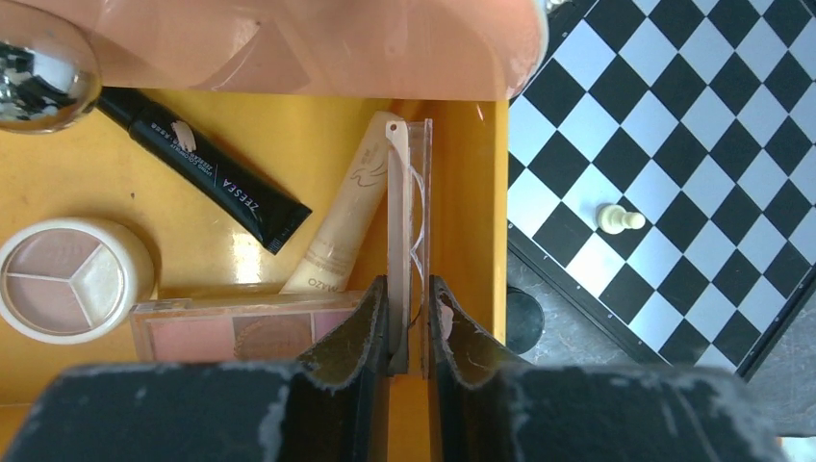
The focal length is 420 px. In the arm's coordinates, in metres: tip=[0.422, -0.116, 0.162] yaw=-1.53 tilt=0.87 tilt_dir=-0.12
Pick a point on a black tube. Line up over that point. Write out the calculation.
Black tube: at (267, 212)
Where the gripper would land: (376, 255)
Gap right in the picture ≈ -0.053 m
Gap up in the picture ≈ 0.026 m
Picture right, in the arm's axes = (cos(yaw), sin(yaw)) = (cos(-1.53), sin(-1.53)) = (0.041, -0.999)
Picture up, in the arm's axes = (-sin(yaw), cos(yaw)) = (0.999, 0.041)
Move = gap right * picture right + gap up * picture up = -0.053 * (0.041, -0.999) + 0.026 * (0.999, 0.041) = (0.024, 0.054) m
New position = tip + move = (0.422, -0.116) + (0.024, 0.054) = (0.446, -0.062) m
Distance to move = sqrt(0.024^2 + 0.054^2) = 0.059 m
Already lined up (within 0.02 m)? 0.059 >= 0.02, so no
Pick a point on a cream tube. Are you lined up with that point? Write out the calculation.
Cream tube: at (321, 273)
Where the gripper would land: (376, 255)
Gap right in the picture ≈ -0.032 m
Gap up in the picture ≈ 0.000 m
Picture right, in the arm's axes = (cos(yaw), sin(yaw)) = (cos(-1.53), sin(-1.53)) = (0.041, -0.999)
Picture up, in the arm's axes = (-sin(yaw), cos(yaw)) = (0.999, 0.041)
Move = gap right * picture right + gap up * picture up = -0.032 * (0.041, -0.999) + 0.000 * (0.999, 0.041) = (-0.001, 0.032) m
New position = tip + move = (0.422, -0.116) + (-0.001, 0.032) = (0.421, -0.084) m
Distance to move = sqrt((-0.001)^2 + 0.032^2) = 0.032 m
Lined up (within 0.02 m)? 0.032 >= 0.02, so no
